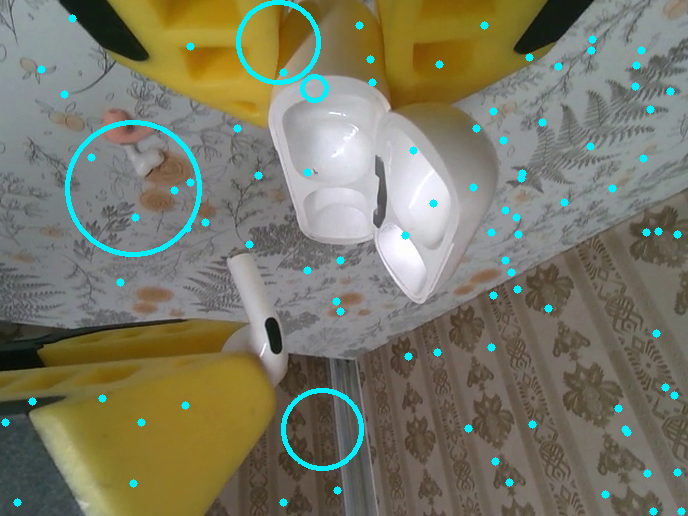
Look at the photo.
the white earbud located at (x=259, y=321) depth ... 90 millimetres
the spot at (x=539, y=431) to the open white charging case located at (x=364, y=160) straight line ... 569 millimetres
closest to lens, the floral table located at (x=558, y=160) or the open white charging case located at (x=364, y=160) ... the open white charging case
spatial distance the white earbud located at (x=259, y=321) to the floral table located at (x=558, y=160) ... 356 millimetres
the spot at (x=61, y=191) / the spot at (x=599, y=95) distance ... 414 millimetres
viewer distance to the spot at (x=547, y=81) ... 288 millimetres
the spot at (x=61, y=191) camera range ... 325 millimetres
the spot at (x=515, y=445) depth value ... 549 millimetres
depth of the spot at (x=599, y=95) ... 304 millimetres
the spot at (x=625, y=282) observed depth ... 486 millimetres
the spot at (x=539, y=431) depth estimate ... 529 millimetres
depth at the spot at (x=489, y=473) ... 569 millimetres
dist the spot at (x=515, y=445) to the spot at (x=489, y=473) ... 58 millimetres
